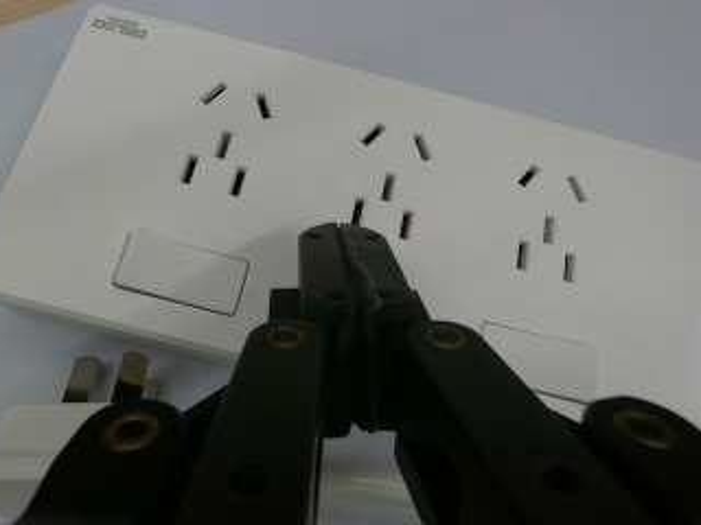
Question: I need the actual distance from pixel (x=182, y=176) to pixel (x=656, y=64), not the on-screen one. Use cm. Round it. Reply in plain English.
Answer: 18 cm

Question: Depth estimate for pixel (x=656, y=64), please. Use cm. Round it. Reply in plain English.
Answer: 19 cm, roughly.

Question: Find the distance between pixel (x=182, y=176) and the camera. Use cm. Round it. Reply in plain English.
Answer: Roughly 12 cm.

